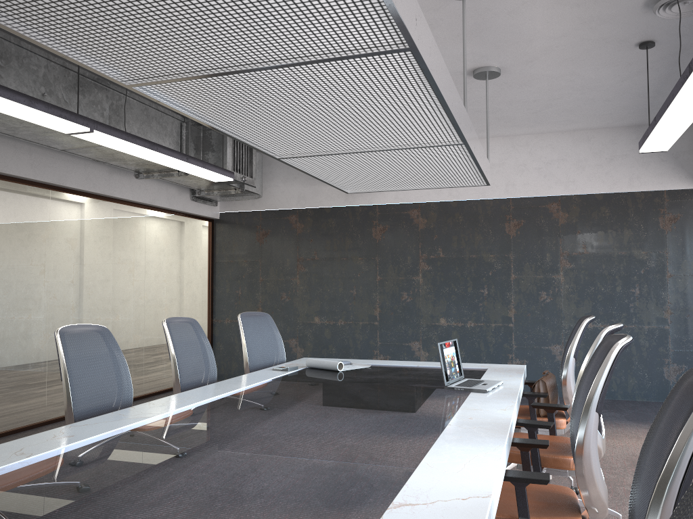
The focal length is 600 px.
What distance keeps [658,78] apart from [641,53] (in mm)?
781

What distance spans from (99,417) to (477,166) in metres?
3.15

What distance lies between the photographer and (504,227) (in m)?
7.81

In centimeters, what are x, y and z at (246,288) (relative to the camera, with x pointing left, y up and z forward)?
(150, -44, 895)

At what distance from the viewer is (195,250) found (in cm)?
874

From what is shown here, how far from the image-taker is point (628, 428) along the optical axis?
5.82m

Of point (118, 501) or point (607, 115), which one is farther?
point (607, 115)

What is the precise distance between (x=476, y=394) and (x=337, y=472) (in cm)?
162

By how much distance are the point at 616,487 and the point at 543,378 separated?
2.83ft

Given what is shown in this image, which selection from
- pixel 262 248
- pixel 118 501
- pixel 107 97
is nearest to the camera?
pixel 118 501

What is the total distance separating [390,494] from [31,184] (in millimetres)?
5447

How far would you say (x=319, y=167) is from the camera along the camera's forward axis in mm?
4698

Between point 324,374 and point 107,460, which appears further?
point 324,374

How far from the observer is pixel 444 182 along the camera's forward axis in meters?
5.41

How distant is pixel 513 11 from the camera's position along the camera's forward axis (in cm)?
432

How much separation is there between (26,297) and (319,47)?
4769 mm

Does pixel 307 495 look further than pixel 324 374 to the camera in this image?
No

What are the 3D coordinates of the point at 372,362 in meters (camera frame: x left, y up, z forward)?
(-0.22, -0.85, 4.97)

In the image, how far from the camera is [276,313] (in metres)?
8.77

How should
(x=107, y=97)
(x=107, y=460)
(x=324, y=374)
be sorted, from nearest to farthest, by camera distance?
(x=107, y=460), (x=324, y=374), (x=107, y=97)

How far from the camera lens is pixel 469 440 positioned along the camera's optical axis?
240cm

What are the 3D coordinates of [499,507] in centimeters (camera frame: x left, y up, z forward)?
(-63, -102, 246)

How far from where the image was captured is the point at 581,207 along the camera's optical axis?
7526 millimetres
